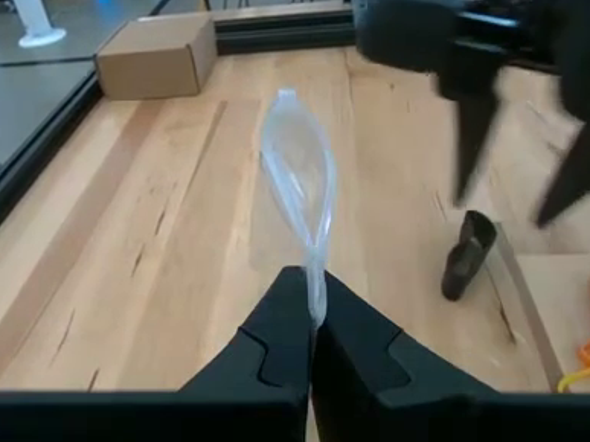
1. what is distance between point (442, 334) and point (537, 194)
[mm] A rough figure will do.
roughly 143 mm
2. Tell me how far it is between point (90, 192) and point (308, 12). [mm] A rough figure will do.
roughly 395 mm
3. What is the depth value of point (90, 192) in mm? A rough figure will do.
roughly 387 mm
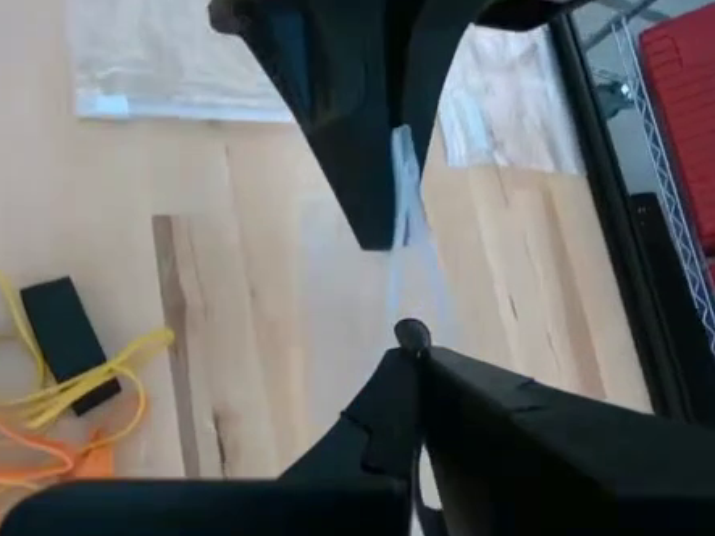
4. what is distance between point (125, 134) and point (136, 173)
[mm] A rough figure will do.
roughly 21 mm
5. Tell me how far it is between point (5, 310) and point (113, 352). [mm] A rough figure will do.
roughly 46 mm
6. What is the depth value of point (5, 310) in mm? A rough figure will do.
roughly 221 mm
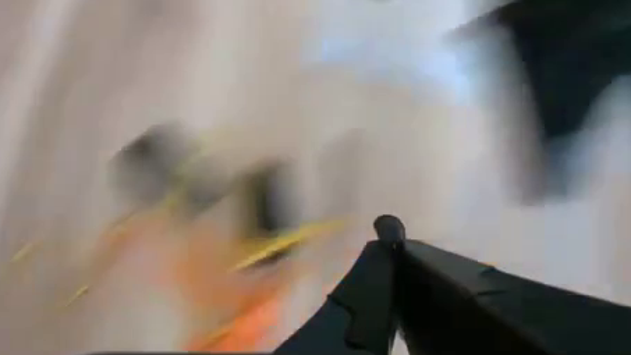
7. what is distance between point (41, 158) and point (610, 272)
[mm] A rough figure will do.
roughly 458 mm
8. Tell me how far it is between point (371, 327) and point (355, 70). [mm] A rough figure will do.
roughly 293 mm
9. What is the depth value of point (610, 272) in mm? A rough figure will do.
roughly 400 mm
